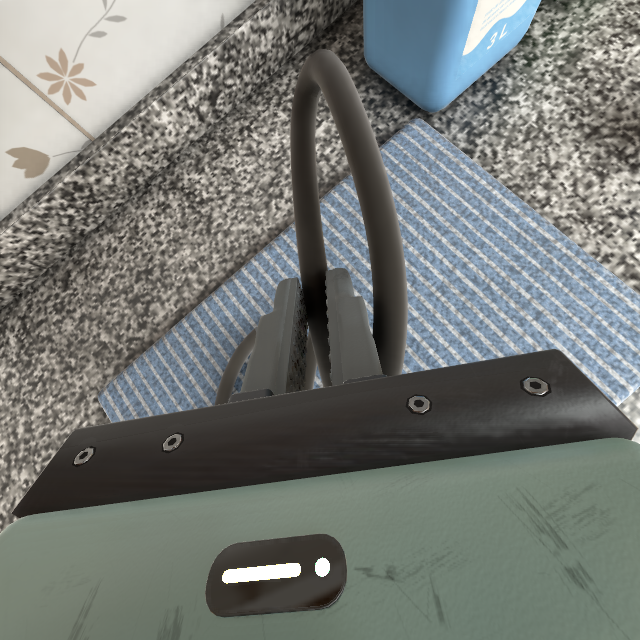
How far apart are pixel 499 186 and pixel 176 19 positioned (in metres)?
0.369

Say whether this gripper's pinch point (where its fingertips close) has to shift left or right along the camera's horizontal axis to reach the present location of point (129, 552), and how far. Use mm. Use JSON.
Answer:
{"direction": "left", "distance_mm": 27}

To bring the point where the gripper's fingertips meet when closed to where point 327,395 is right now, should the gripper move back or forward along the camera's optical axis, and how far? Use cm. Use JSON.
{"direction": "back", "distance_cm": 8.7}

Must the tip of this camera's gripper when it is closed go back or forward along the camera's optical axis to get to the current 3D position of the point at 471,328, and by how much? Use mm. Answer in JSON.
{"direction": "forward", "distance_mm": 141}

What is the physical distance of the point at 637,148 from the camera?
0.324 m

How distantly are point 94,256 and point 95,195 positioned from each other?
76 mm

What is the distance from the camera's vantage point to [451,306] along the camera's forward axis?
0.299 metres

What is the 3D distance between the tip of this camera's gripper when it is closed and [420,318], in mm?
180

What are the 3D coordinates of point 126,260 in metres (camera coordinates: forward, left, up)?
(0.394, 0.246, 0.076)

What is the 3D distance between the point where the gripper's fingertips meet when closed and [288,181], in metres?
0.277

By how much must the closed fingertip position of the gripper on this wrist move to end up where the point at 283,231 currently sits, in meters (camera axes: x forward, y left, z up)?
(0.193, 0.039, 0.084)

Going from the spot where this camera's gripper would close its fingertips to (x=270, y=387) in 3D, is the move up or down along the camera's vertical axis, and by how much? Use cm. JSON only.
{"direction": "down", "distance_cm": 3.4}

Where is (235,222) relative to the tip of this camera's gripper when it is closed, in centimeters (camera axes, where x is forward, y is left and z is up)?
(22.8, 10.2, 10.5)

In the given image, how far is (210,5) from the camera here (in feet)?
1.063

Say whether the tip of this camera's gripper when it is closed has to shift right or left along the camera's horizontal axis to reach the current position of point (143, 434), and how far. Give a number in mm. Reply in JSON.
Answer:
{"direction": "left", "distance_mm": 37}

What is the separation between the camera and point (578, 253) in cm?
29.0

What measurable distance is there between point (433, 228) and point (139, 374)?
0.347 metres

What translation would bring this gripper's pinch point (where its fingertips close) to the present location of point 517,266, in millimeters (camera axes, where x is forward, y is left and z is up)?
(144, -191, 37)

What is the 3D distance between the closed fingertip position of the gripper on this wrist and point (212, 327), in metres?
0.214

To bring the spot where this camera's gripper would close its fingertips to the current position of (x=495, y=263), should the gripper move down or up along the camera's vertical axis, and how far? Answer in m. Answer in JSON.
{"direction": "up", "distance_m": 0.041}
